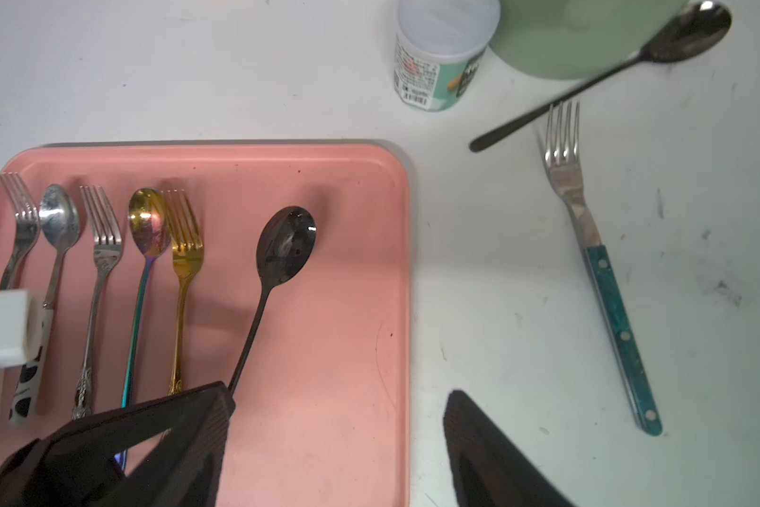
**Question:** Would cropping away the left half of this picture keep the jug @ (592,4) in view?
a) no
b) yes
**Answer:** b) yes

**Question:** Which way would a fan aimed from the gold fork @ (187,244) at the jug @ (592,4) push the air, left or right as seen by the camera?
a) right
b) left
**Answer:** a) right

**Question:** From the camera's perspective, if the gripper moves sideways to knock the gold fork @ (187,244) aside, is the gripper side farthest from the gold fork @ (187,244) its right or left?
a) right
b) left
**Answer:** a) right

